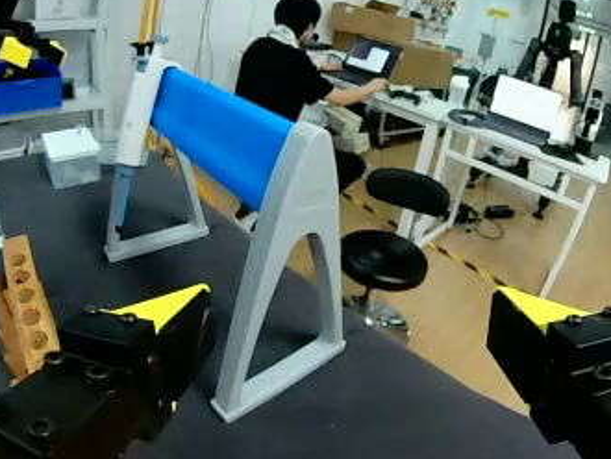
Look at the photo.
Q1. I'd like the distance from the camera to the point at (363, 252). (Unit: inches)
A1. 52.2 in

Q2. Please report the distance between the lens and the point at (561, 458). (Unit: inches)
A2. 11.6 in

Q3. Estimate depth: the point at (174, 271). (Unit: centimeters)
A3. 51.1 cm

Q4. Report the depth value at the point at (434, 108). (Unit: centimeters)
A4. 171.2 cm

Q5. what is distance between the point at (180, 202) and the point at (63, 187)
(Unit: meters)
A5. 0.236 m

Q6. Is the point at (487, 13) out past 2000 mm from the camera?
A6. Yes

